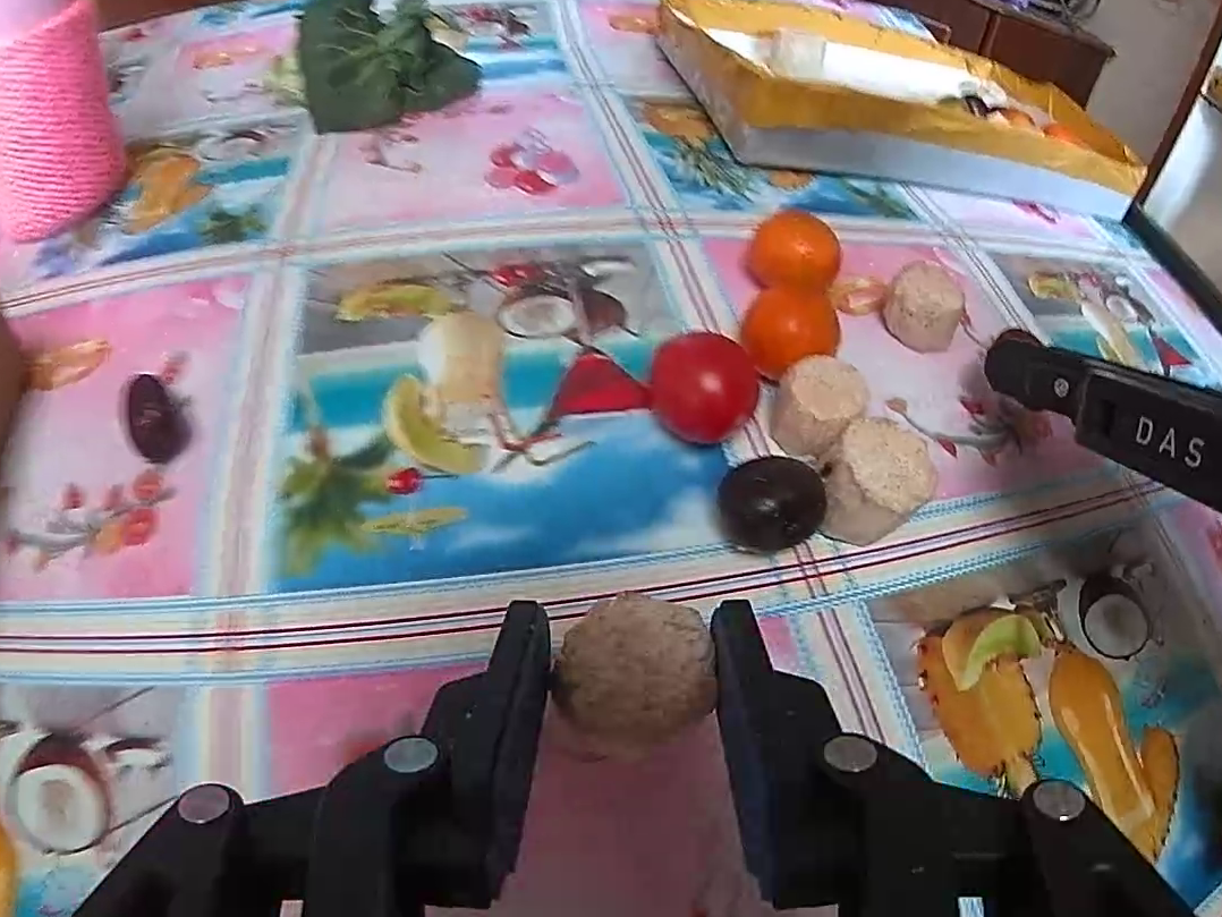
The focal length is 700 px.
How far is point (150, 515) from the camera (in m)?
0.157
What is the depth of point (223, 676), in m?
0.134
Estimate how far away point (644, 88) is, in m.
0.362
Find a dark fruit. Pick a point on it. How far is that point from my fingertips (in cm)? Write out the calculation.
Where the fingertips would meet: pixel (629, 619), depth ≈ 13.1 cm
Dark fruit: pixel (769, 500), depth ≈ 16.4 cm
Ahead = object depth - fingertip depth = 16.4 - 13.1 = 3.3 cm
Right of the fingertips ≈ 3.3 cm
Down from the fingertips ≈ -2.0 cm
Distance = √(ahead² + right² + down²) = √(3.3² + 3.3² + (-2.0)²) = 5.1 cm
